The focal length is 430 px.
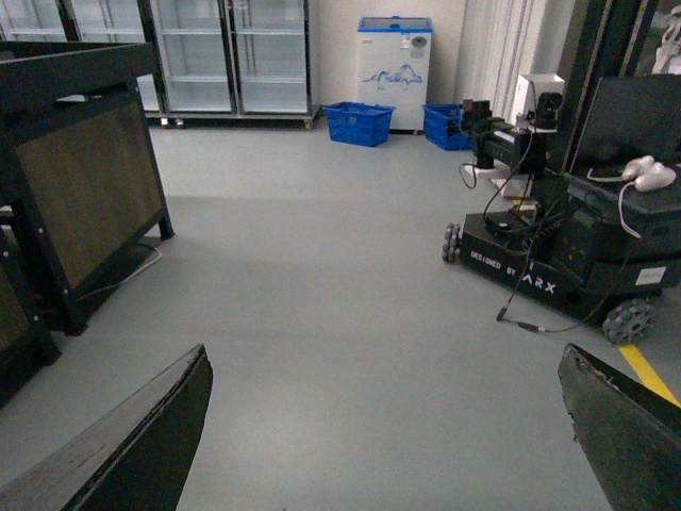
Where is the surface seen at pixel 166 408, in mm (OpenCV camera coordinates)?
(-33, 28, 79)

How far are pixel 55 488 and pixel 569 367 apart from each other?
0.328 ft

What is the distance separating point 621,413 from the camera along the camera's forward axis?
79 millimetres

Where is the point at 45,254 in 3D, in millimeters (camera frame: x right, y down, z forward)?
(-784, -15, 1111)

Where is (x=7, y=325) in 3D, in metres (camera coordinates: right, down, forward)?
(-0.809, 0.156, 1.018)

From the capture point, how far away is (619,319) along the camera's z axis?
3.964ft

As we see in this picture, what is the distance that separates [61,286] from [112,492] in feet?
4.362

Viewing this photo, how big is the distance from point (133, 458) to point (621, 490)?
9.0 centimetres

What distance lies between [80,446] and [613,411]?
96 mm

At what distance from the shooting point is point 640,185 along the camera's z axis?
1024mm

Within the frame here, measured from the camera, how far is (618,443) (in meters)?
0.080

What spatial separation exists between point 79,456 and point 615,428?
95mm

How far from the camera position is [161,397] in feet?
0.260

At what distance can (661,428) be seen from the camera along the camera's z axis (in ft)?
0.233

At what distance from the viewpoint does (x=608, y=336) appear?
1.256m

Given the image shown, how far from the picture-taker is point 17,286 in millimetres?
1041

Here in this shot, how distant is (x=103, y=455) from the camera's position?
0.217 feet
